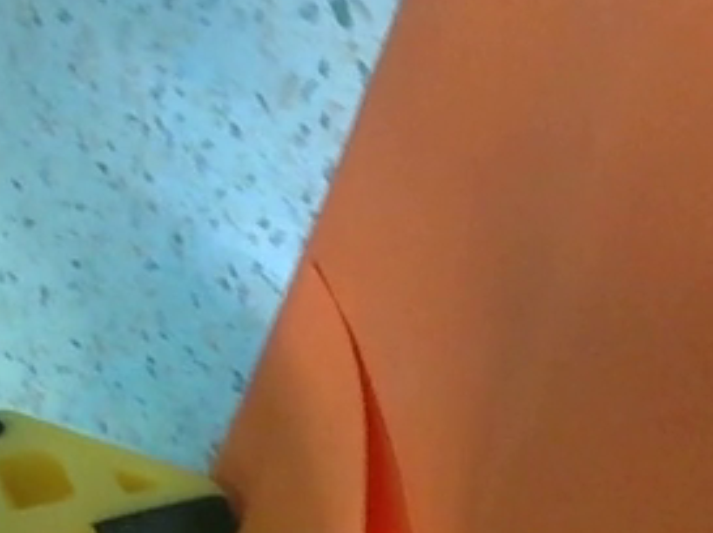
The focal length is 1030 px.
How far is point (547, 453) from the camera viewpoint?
8.4 centimetres

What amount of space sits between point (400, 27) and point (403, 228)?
2.5 centimetres

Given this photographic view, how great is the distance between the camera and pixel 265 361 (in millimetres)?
155

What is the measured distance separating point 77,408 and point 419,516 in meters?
0.12

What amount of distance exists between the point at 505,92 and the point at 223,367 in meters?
0.08

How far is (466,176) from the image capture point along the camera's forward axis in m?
0.11

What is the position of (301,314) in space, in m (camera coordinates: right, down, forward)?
(-0.008, 0.007, 0.146)

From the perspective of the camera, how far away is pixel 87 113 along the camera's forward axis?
18.3 centimetres

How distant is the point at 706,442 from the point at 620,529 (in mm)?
11

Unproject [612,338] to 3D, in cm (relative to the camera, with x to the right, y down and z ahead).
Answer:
(2.0, 0.6, 7.9)

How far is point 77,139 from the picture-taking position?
0.19 metres

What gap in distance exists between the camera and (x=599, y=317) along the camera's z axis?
0.08 m

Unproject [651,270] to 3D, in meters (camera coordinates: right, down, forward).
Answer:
(0.022, 0.000, 0.077)

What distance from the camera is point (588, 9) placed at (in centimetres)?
9.7

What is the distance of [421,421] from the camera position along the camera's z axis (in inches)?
4.40

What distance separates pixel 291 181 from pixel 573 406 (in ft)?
0.25

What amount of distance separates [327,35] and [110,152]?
0.06 metres

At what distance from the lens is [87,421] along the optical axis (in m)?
0.20
